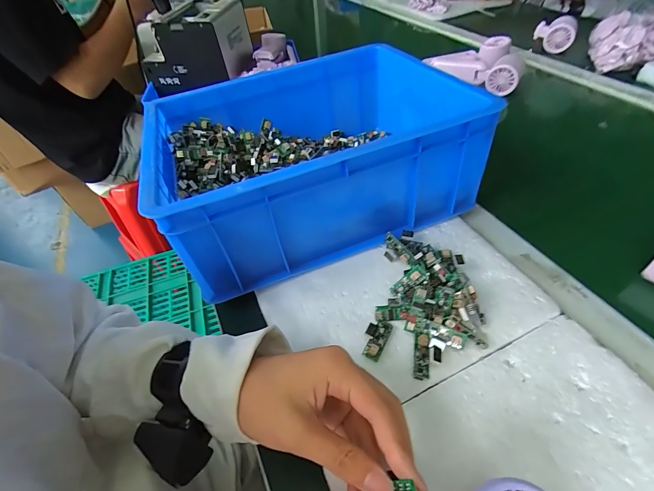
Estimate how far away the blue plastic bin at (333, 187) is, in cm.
40.3
